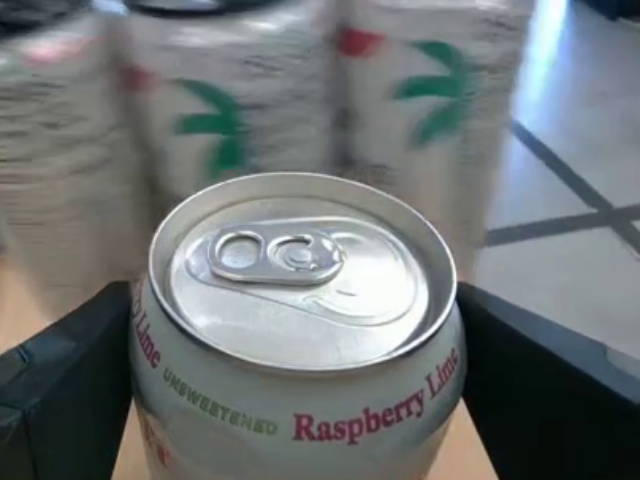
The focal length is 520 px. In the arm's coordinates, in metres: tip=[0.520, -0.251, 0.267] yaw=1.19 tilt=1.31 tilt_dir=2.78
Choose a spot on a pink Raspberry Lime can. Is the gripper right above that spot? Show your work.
Pink Raspberry Lime can: pixel (300, 339)
Spot straight below the gripper: (306, 312)
Offset right in the picture ≈ -0.003 m
Offset up in the picture ≈ -0.024 m
Picture right, in the arm's axes = (cos(yaw), sin(yaw)) = (cos(1.19), sin(1.19)) = (0.372, 0.928)
Picture up, in the arm's axes = (-sin(yaw), cos(yaw)) = (-0.928, 0.372)
Move = offset right × picture right + offset up × picture up = -0.003 × (0.372, 0.928) + (-0.024) × (-0.928, 0.372) = (0.021, -0.012) m
New position = tip + move = (0.520, -0.251) + (0.021, -0.012) = (0.541, -0.263) m
Length of the move = √(0.021² + (-0.012)²) = 0.024 m
Lined up (within 0.02 m)? 0.024 ≥ 0.02, so no
